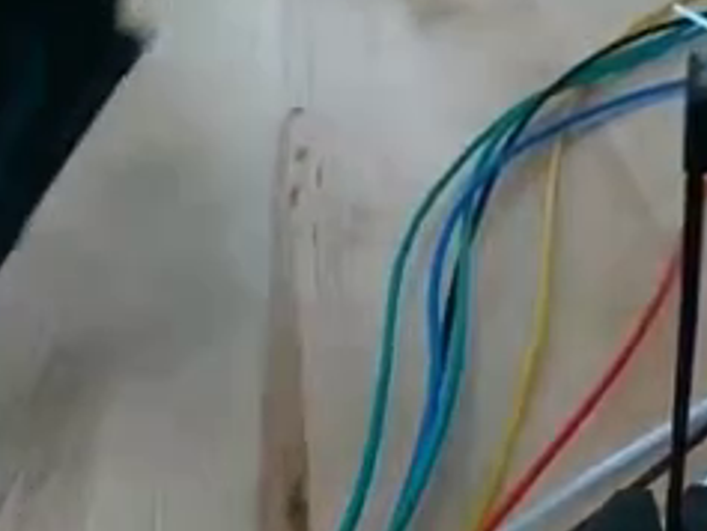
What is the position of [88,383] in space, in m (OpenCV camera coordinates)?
(-0.059, 0.028, 0.238)

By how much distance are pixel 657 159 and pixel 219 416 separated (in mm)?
133

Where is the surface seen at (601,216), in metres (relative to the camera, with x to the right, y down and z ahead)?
(0.064, -0.013, 0.244)

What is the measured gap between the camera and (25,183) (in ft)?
0.64

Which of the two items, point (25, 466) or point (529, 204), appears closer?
point (25, 466)

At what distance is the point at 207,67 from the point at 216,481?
0.19 m

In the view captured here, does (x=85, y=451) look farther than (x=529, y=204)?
No

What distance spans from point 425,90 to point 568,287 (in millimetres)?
111

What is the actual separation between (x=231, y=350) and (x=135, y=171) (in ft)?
0.32

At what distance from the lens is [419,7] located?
1.205 feet

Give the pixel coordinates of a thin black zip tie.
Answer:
[687,311]

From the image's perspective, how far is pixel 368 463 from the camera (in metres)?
0.20

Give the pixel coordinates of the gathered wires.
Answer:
[448, 362]

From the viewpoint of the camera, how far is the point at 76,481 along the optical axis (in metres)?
0.21

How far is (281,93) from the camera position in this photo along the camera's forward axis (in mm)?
334

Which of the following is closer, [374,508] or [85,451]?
[374,508]

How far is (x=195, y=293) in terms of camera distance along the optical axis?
25.6cm

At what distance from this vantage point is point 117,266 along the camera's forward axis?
0.897 feet

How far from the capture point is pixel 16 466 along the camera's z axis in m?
0.22
